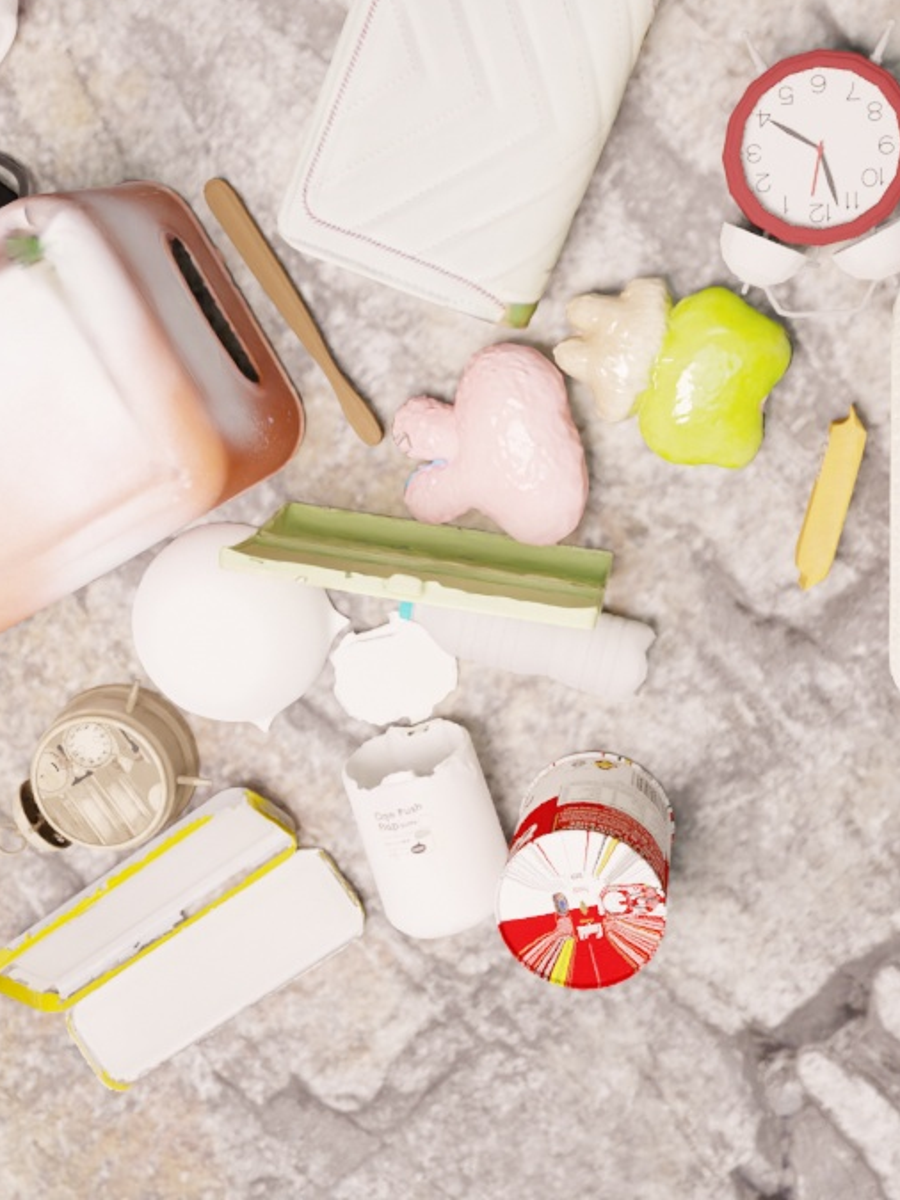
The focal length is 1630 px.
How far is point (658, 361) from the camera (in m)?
0.814
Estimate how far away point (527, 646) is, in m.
0.857
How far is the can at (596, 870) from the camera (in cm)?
86.6
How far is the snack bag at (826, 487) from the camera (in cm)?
84.4
